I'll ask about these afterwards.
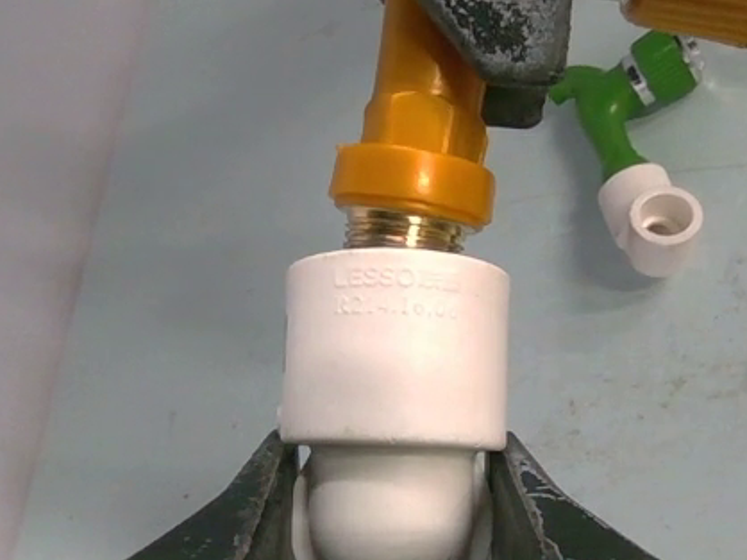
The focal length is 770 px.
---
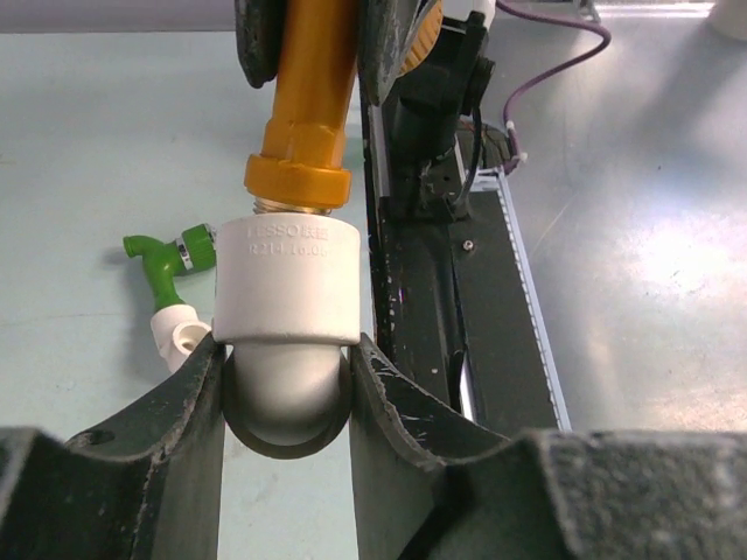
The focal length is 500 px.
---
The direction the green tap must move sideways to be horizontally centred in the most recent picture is right.
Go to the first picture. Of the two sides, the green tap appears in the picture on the right.
